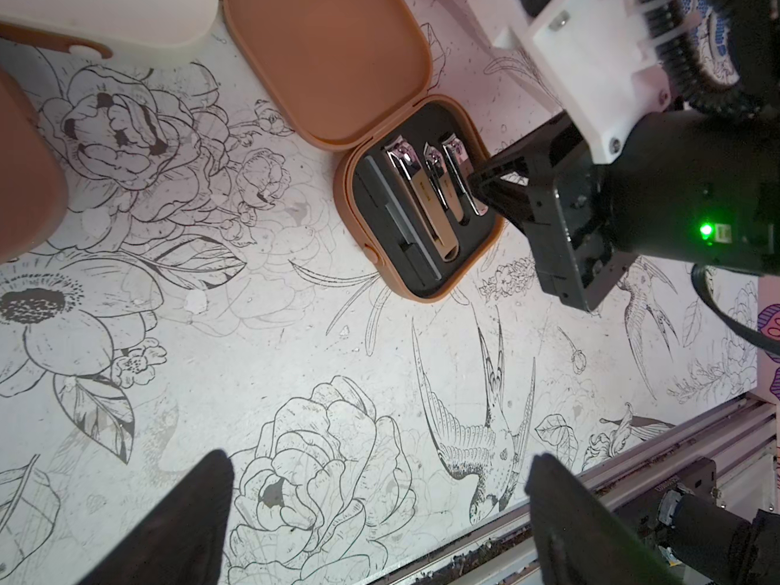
To be level with the brown case at <322, 26>, the gripper must still advance 20.7 cm.
Relative to where the jaws point in the wrist view, the brown case at <322, 26> is 9.4 cm up.
To reach the brown case at <322, 26>, the hand has to go left.
